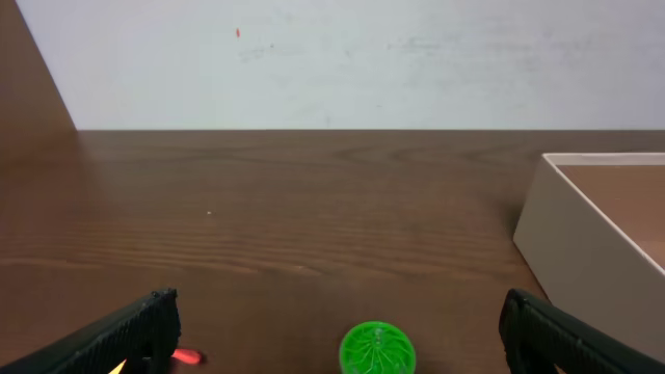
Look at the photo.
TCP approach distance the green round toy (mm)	82
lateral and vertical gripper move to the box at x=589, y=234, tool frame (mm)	right by 184, then down by 64
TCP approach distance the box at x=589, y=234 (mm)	131
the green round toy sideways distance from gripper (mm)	right by 29
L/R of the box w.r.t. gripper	right
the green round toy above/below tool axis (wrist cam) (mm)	down by 125
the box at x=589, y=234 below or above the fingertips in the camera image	above
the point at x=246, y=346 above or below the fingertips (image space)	below
